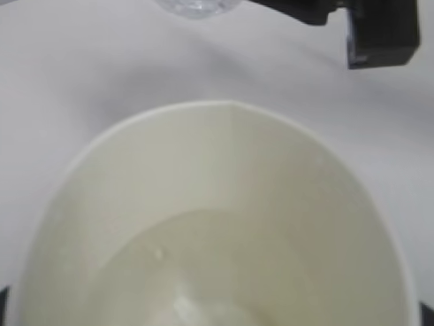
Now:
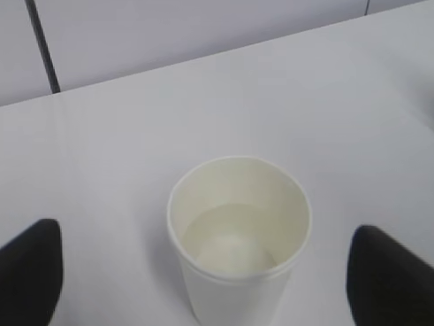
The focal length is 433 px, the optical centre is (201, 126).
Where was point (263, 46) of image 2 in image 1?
out of view
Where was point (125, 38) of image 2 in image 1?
out of view
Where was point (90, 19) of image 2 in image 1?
out of view
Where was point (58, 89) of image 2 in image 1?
out of view
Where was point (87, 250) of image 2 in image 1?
out of view
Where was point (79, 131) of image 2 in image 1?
out of view
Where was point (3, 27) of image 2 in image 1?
out of view
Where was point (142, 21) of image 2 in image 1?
out of view
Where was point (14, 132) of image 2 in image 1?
out of view
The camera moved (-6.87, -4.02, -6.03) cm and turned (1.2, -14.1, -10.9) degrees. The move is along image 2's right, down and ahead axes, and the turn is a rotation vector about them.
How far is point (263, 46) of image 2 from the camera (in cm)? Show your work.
Same point in image 1: out of view, so can't triangulate
Depth by eye ~ 48.0 cm
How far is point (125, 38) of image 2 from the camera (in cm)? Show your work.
Same point in image 1: out of view, so can't triangulate
Depth by eye ~ 42.7 cm
